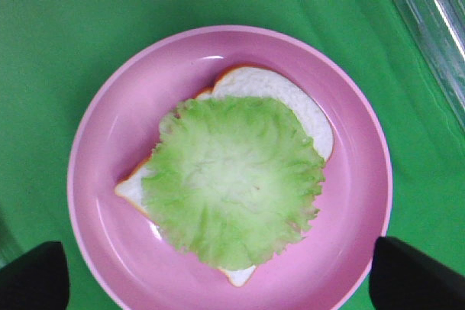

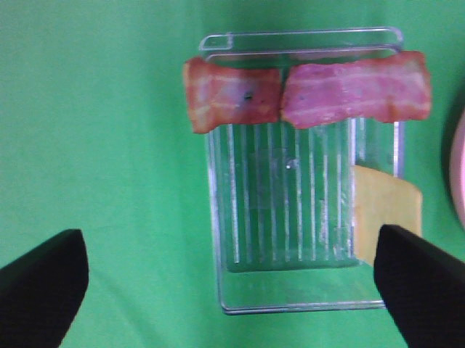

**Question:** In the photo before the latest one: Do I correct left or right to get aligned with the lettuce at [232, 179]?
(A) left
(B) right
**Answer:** B

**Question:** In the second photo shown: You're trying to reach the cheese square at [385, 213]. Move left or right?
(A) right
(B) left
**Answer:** A

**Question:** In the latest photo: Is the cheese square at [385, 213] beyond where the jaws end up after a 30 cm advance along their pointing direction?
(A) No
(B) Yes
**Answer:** A

